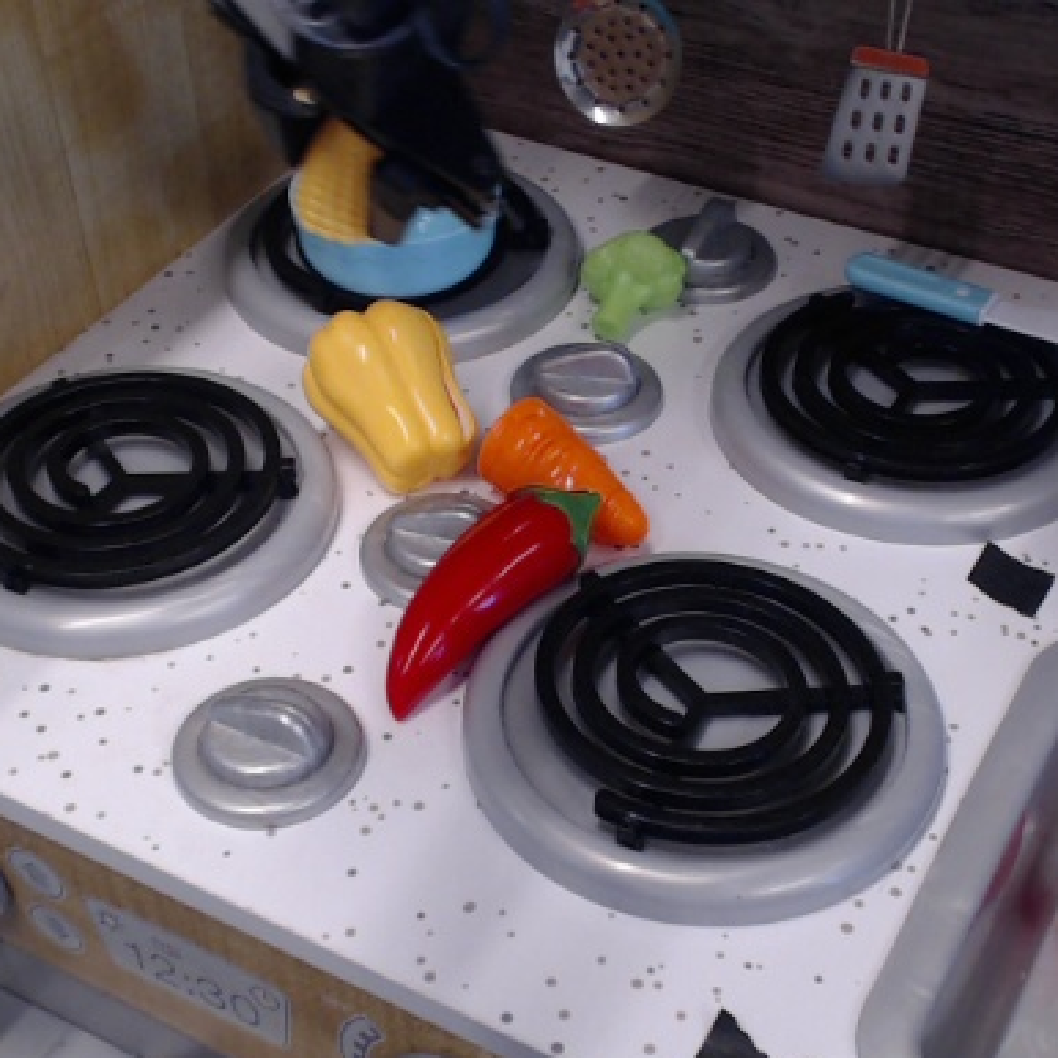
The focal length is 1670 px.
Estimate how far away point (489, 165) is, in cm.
45.9
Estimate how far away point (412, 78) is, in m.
0.455
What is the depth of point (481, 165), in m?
0.459
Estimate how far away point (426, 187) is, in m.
0.474
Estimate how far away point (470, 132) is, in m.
0.459
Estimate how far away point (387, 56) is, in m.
0.414
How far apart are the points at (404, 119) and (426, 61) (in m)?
0.016
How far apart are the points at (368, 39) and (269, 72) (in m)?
0.072
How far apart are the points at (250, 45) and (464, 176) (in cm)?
7.5
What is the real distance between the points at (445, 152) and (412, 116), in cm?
1.3
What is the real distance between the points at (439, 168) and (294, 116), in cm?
6.6
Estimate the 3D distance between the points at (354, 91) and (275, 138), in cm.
7.7
